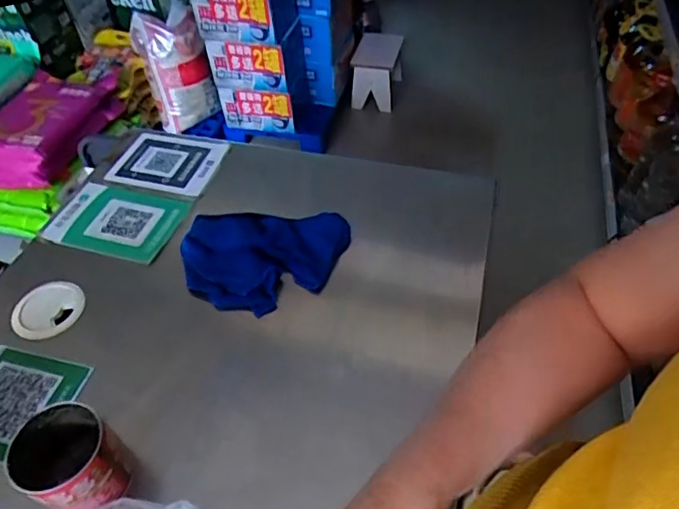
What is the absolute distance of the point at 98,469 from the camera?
1.217ft

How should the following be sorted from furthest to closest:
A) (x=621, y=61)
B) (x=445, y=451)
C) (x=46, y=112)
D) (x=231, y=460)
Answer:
(x=621, y=61) > (x=46, y=112) > (x=231, y=460) > (x=445, y=451)

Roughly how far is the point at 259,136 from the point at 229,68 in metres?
0.33

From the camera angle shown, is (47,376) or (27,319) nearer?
(47,376)

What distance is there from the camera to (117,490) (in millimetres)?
396

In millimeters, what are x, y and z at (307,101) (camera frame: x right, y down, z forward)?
(-150, -709, 2440)

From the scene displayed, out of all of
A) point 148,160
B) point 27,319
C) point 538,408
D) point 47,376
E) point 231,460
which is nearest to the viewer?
point 538,408

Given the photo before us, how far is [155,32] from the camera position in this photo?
6.317 ft

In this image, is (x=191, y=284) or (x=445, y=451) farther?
(x=191, y=284)

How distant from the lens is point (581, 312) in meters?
0.33

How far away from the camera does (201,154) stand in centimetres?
70.2

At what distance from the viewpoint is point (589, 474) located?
10.11 inches

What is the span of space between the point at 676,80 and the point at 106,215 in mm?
1588

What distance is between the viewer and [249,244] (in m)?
0.55

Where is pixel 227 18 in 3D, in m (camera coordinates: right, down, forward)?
(-0.403, -0.849, 1.890)

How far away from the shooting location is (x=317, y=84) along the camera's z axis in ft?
8.08

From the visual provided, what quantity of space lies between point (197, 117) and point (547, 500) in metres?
2.19

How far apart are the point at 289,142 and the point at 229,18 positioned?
512 mm

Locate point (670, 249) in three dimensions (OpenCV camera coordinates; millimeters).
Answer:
(191, -3, 304)

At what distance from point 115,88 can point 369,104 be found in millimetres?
1213

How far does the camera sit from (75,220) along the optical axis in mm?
615

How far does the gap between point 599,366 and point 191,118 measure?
6.983 feet

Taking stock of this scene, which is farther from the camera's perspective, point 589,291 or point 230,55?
point 230,55
